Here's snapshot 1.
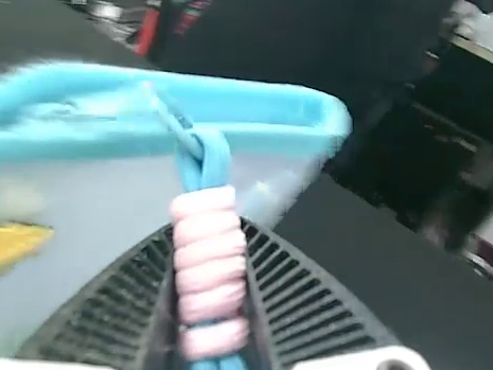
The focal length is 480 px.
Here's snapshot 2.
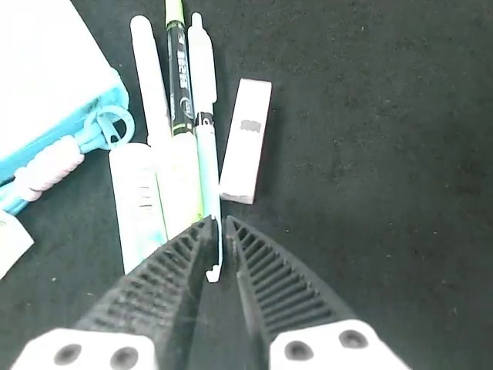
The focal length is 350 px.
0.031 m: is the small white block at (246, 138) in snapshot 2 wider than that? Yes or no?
No
